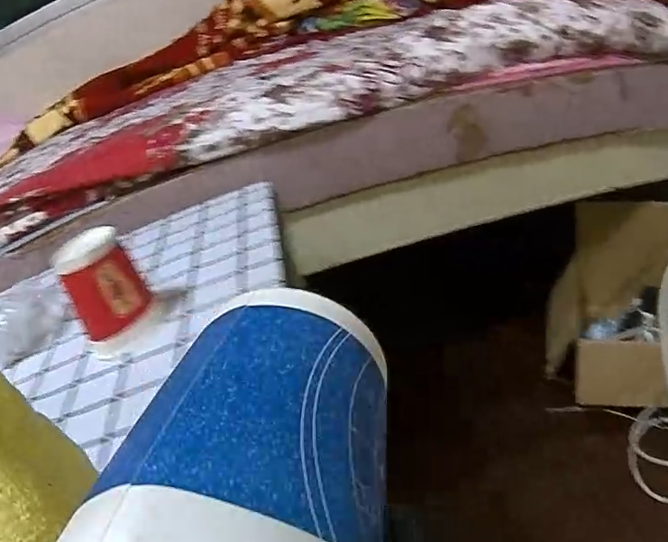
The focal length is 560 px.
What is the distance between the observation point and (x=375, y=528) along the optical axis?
89 mm

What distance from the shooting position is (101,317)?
1.244ft

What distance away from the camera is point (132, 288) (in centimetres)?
39.3

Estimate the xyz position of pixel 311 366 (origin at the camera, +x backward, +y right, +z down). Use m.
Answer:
(-0.112, -0.005, 0.020)

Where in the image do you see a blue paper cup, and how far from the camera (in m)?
(260, 459), 0.086 m

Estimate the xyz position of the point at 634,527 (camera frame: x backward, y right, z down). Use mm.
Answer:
(-576, 386, 314)

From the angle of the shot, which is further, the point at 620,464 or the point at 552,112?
the point at 552,112

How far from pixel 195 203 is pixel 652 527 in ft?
2.377

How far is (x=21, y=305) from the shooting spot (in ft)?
1.453

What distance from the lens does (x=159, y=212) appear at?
2.278 feet

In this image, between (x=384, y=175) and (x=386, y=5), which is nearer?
(x=384, y=175)

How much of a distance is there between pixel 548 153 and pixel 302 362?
0.754m

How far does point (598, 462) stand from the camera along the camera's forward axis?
2.233 feet

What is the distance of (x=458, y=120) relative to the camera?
714 millimetres

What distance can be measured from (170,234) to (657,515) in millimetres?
689

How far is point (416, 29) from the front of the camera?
2.489 feet

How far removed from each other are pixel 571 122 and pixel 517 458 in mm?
500

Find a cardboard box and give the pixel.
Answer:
[638,333]

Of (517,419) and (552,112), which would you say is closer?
(552,112)
